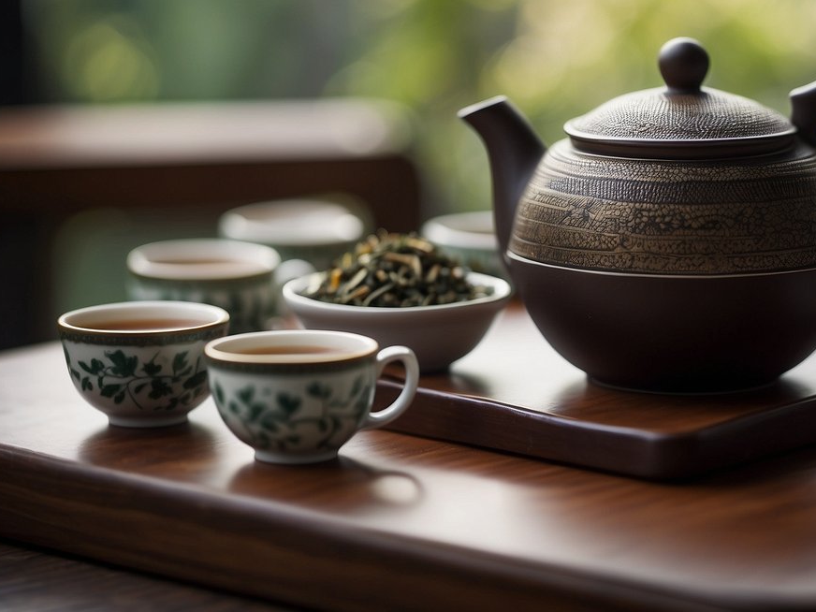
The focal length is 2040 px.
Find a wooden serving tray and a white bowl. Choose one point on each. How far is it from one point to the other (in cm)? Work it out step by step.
Wooden serving tray: at (620, 419), depth ≈ 80.8 cm
White bowl: at (409, 322), depth ≈ 87.2 cm
Offset in the image plane ≈ 9.5 cm
Depth offset = 87.2 − 80.8 = 6.4 cm
Straight-line distance = √(offset in the image plane² + depth offset²) = √(9.5² + 6.4²) = 11.5 cm
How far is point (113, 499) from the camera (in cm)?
79.0
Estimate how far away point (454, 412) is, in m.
0.846
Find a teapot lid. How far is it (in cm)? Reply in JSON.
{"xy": [680, 116], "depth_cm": 83.2}
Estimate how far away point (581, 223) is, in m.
0.824
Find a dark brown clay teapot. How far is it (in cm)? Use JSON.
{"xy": [691, 226], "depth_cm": 80.7}
